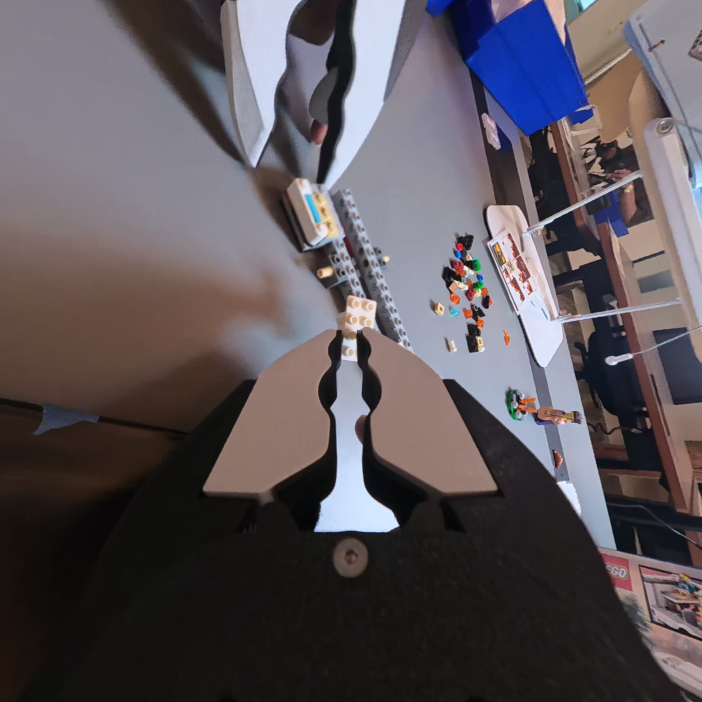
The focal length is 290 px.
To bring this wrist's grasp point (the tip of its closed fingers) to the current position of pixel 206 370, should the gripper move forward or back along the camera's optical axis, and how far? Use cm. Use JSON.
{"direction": "back", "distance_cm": 1.8}

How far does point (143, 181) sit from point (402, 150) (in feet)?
0.75

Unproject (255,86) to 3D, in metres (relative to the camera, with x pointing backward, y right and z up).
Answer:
(-0.130, -0.042, 0.117)

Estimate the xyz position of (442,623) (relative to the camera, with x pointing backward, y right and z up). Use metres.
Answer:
(-0.043, 0.013, -0.039)

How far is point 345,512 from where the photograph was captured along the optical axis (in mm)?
156

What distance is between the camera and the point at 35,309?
9.6 centimetres

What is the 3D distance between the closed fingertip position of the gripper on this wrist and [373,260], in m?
0.07

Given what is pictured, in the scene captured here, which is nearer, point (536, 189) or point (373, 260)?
point (373, 260)

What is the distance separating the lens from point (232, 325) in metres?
0.14

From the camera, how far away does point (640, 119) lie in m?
0.29

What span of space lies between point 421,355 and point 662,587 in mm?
378

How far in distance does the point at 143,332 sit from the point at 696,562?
5.960ft

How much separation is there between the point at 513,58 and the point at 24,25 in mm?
584

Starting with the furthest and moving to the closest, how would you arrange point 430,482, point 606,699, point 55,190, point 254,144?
point 254,144 > point 55,190 > point 430,482 > point 606,699

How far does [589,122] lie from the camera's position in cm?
162.3

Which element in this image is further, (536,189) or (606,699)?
(536,189)

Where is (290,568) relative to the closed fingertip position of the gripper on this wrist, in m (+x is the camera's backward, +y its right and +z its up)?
(0.096, -0.010, -0.044)

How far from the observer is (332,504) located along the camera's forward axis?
0.498ft

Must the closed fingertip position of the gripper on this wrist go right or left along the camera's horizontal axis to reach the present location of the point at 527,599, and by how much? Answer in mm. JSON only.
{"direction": "right", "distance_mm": 27}

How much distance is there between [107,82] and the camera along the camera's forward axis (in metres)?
0.12

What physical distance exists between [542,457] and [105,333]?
0.41 m

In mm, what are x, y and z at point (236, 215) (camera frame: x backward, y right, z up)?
(-149, -58, 69)

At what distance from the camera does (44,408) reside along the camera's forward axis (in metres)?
0.09

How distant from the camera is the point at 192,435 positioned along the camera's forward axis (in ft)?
0.25

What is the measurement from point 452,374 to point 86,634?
0.801ft

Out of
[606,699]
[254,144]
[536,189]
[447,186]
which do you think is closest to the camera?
[606,699]

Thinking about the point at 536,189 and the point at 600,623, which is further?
the point at 536,189
